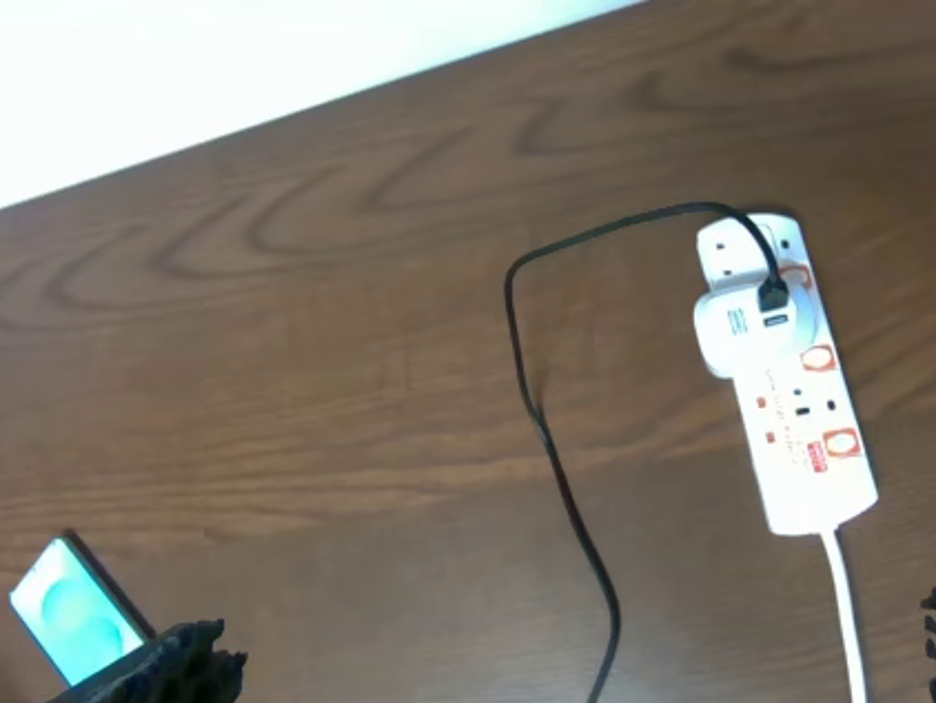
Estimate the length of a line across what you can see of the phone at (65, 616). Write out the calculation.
True size ≈ 7.5 cm
Opposite edges: (37, 639), (110, 582)
Size in pixels = sqrt((110 - 37)^2 + (639 - 582)^2) = 93 px
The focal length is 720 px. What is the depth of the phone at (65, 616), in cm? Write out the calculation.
Depth = focal length * true size / size in pixels = 720 * 7.5 / 93 = 58.1 cm
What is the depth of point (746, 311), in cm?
42.5
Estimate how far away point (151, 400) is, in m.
0.59
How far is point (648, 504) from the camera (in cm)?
47.2
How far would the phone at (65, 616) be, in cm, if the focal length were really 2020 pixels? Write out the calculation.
Depth = focal length * true size / size in pixels = 2020 * 7.5 / 93 = 162.9 cm
